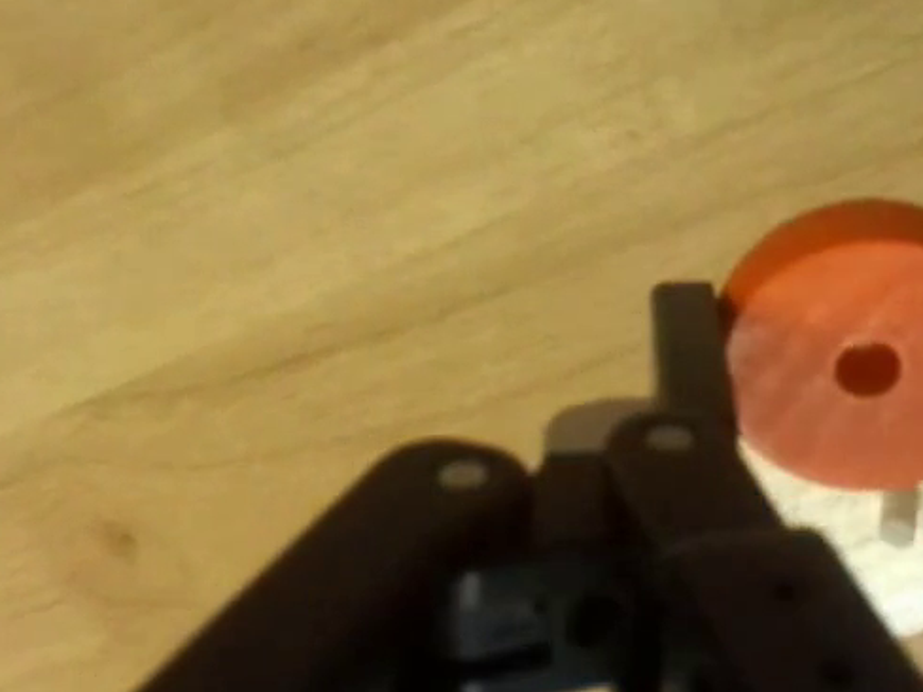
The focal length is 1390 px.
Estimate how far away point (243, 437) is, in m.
0.28
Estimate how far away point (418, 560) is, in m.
0.11
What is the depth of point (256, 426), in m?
0.28
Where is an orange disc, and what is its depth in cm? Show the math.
Location: (876, 318)
Opposite edges: (851, 201), (898, 486)
Size in the image = sqrt((898 - 851)**2 + (486 - 201)**2) = 289 px
True size ~ 3.6 cm
Distance from the camera = focal length * true size / size in the image = 1390 * 3.6 / 289 = 17.3 cm
